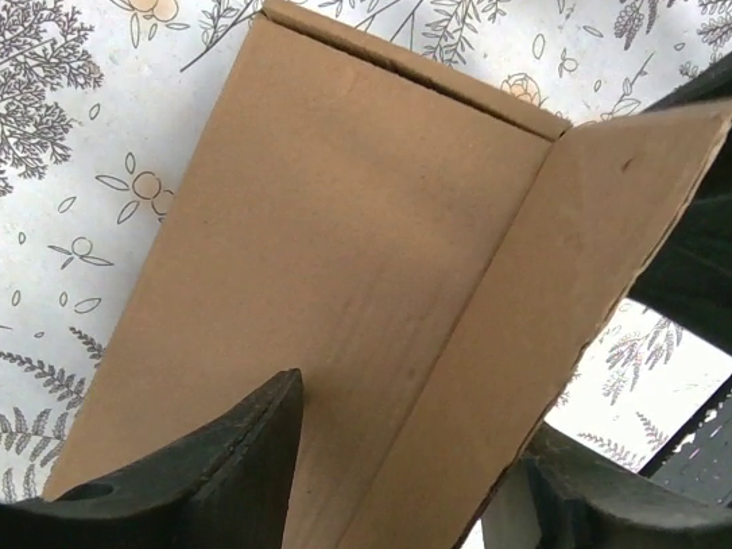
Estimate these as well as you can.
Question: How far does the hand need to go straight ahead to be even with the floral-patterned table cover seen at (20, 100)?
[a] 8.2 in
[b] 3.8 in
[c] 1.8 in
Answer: b

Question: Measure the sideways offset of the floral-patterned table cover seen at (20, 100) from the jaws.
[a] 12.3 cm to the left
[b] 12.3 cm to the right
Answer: a

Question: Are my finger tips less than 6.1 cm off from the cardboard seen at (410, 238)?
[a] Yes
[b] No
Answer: a

